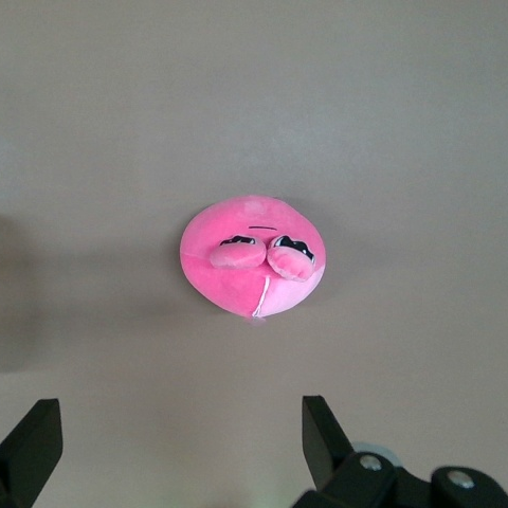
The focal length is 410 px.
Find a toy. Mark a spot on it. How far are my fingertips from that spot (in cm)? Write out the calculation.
Where the fingertips would meet: pixel (181, 404), depth: about 16.4 cm
Toy: pixel (252, 253), depth: about 43.3 cm
Ahead = object depth - fingertip depth = 43.3 - 16.4 = 26.9 cm
Right of the fingertips: about 5.7 cm
Down from the fingertips: about -6.2 cm
Distance = sqrt(ahead^2 + right^2 + down^2) = sqrt(26.9^2 + 5.7^2 + (-6.2)^2) = 28.2 cm
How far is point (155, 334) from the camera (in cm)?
64.2
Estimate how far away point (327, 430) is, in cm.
12.4
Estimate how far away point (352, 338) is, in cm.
63.2
